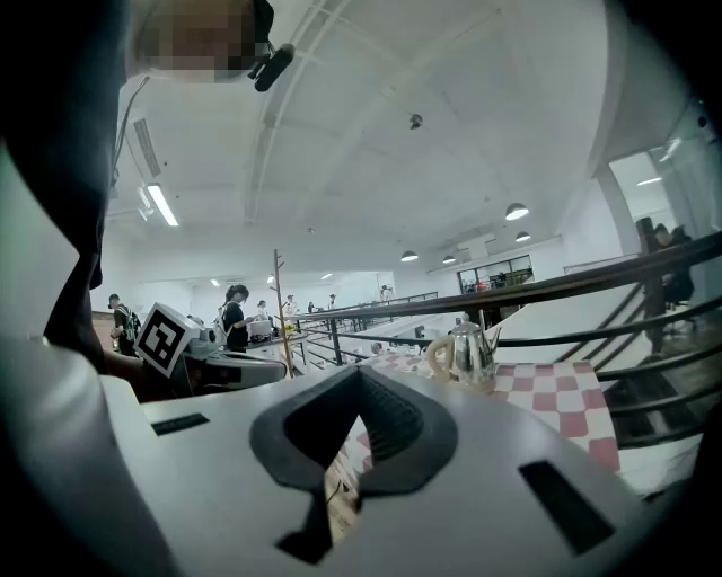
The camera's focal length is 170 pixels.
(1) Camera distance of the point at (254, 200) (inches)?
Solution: Around 115.7 in.
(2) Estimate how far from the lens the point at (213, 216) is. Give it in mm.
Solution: The camera is 2977 mm from the point at (213, 216).
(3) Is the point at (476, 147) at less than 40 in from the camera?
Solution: no
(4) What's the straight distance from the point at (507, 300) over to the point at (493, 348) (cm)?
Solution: That's roughly 25.8 cm.
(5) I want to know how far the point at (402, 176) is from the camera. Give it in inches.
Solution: Roughly 127.2 in from the viewpoint.
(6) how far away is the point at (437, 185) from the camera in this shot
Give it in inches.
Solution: It's roughly 135.2 in from the lens.
